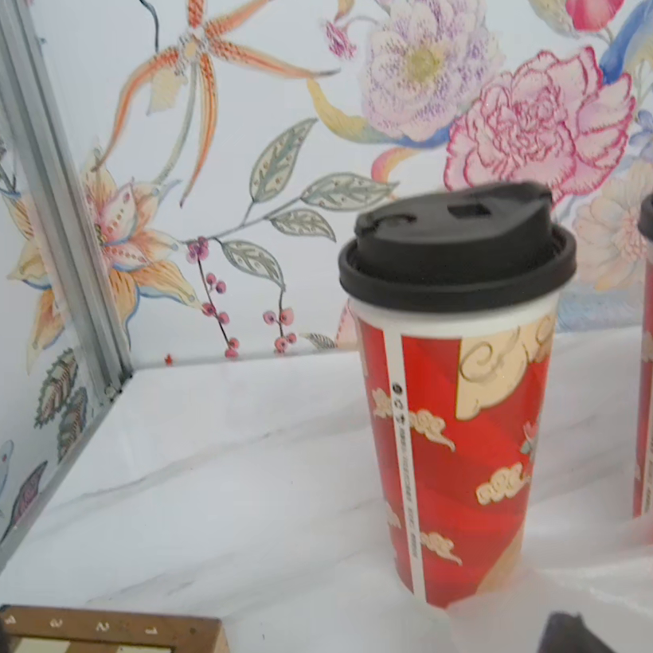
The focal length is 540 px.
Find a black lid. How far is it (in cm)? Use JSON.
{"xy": [472, 248], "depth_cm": 17.7}
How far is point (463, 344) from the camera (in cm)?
18.5
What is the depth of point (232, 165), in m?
0.515
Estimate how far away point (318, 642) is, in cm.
26.0
